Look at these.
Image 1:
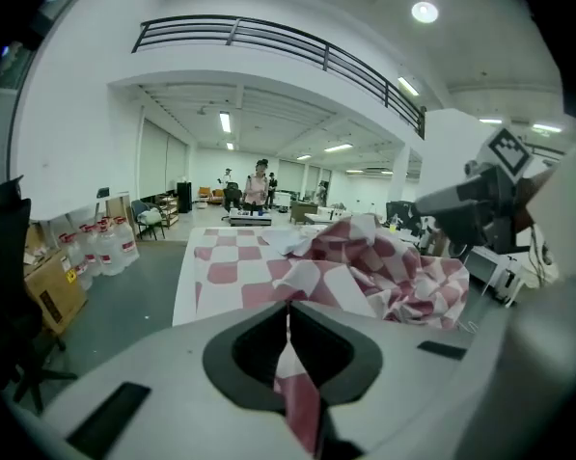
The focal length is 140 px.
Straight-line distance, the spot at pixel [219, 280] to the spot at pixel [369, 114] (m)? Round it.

Around 3.1 m.

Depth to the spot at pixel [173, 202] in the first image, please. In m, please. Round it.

3.6 m or so.

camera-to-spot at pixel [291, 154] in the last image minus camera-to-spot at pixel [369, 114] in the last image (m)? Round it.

It's 3.1 m deeper.

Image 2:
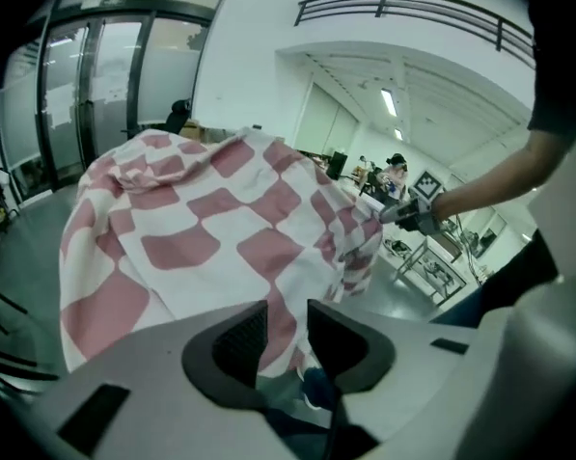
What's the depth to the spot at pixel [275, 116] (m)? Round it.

It's roughly 2.6 m from the lens.

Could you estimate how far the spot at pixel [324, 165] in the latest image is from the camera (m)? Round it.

Depth: 4.6 m.

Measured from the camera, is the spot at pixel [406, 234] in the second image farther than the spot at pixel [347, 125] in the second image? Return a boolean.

false

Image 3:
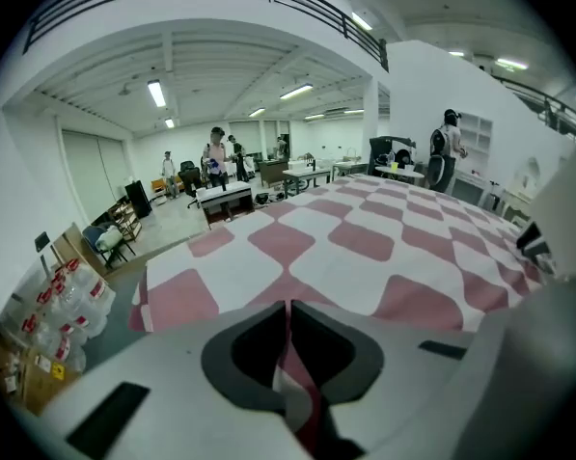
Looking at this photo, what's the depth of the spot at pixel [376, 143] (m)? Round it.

About 1.9 m.

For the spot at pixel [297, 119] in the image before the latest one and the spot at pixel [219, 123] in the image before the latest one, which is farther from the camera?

The spot at pixel [297, 119] in the image before the latest one is further away.

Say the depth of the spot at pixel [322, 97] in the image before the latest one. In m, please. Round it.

The camera is 3.1 m from the spot at pixel [322, 97] in the image before the latest one.

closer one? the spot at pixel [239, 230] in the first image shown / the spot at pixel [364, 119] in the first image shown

The spot at pixel [239, 230] in the first image shown is the nearer one.

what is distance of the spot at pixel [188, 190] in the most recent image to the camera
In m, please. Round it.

The depth is 3.0 m.

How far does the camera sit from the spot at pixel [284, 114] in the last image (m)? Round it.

5.0 m or so.

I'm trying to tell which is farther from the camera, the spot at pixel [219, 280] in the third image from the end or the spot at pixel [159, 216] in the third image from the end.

The more distant is the spot at pixel [159, 216] in the third image from the end.

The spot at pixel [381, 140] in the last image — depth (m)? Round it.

It's 1.9 m away.

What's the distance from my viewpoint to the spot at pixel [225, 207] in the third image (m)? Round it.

Depth: 1.8 m.

